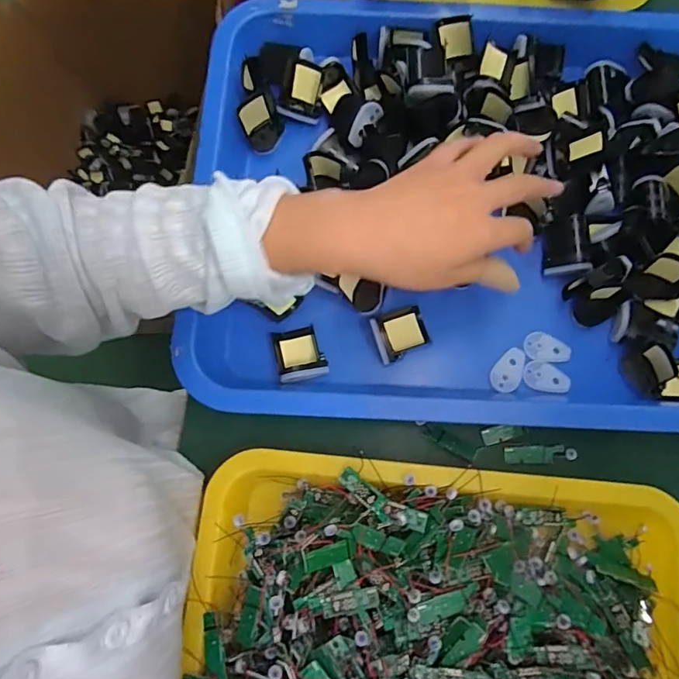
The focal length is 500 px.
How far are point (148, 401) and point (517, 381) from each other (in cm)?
33.6

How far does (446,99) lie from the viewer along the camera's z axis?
39.3 centimetres

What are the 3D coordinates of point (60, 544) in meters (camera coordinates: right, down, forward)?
(-0.112, 0.084, 0.214)

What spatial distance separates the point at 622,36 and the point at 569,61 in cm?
4.2

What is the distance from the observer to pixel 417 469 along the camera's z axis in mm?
337

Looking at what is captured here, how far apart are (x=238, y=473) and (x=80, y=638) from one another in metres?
0.147

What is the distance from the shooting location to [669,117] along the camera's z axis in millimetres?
394

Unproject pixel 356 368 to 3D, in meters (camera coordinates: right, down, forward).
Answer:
(0.014, 0.023, 0.385)

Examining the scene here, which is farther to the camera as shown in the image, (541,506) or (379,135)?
(379,135)

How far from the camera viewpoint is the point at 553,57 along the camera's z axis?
1.354ft

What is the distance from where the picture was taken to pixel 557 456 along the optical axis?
0.359 metres

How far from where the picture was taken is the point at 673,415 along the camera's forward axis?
323 mm

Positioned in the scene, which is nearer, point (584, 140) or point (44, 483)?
point (44, 483)

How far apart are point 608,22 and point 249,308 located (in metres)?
0.373

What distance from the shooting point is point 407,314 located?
0.385 meters

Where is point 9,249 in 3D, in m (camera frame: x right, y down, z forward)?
(-0.163, -0.045, 0.269)

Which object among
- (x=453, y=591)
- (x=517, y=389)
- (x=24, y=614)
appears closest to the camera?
(x=24, y=614)

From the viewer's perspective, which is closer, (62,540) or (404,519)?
(62,540)

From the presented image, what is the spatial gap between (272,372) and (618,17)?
0.403 m

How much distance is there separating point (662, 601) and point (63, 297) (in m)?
0.418

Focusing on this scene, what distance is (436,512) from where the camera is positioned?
0.326 metres

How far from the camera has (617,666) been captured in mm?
309

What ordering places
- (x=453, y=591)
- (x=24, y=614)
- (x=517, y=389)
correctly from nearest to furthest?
(x=24, y=614), (x=453, y=591), (x=517, y=389)
